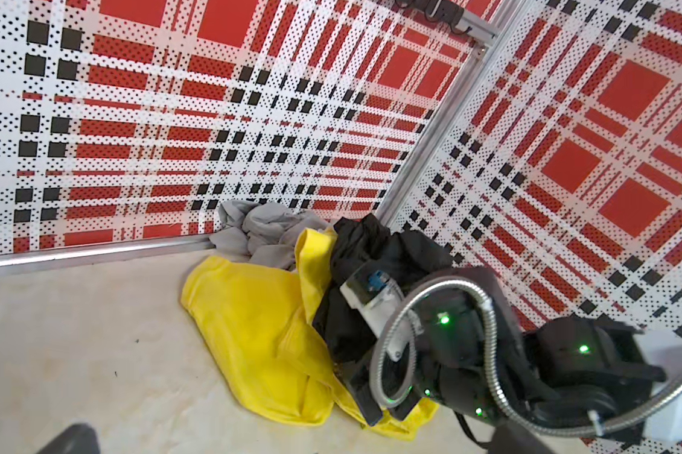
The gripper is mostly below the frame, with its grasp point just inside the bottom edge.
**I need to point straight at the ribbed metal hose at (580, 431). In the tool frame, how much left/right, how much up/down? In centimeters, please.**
right: 21.2 and down: 17.5

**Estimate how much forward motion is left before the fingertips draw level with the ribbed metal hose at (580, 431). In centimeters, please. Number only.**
13.2

